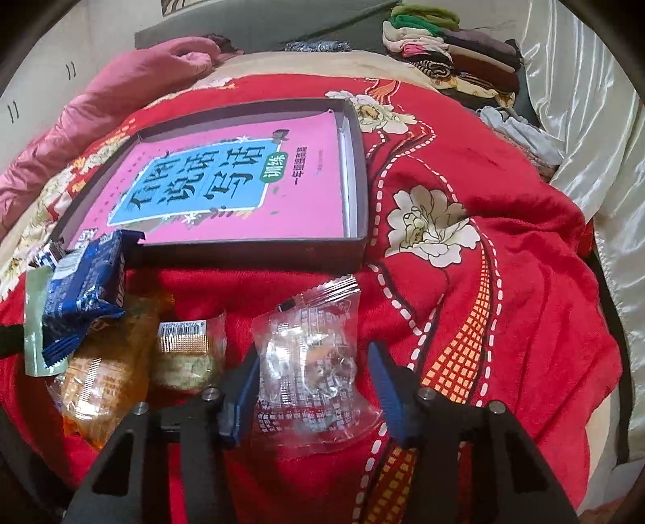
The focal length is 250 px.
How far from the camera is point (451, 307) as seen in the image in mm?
120

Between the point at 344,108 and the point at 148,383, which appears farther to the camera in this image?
the point at 344,108

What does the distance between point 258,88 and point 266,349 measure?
49.5cm

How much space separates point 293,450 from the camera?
0.09m

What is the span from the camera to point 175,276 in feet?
0.41

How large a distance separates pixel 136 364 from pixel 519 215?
0.951ft

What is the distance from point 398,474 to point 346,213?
150mm

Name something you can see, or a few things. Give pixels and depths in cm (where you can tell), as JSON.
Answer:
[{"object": "clear plastic packet", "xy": [313, 363]}, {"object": "orange packet", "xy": [103, 379]}, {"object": "small gold packet", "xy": [188, 351], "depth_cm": 10.0}, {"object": "white curtain", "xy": [589, 121]}, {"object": "box", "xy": [359, 194]}, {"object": "blue cookie packet", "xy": [87, 294]}]

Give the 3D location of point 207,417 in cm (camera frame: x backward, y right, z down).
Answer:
(-6.2, -3.4, 4.1)

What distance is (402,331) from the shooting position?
11.6 centimetres

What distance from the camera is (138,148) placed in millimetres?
240

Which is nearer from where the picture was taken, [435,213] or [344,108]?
[435,213]

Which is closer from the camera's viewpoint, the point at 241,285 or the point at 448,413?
the point at 448,413

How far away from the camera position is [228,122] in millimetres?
247

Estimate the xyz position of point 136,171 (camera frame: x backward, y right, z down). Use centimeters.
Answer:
(-21.6, -22.3, -13.4)

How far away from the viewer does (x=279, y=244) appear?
0.370 feet

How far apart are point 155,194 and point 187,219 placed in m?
0.07

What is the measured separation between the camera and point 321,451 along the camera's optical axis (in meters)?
0.09
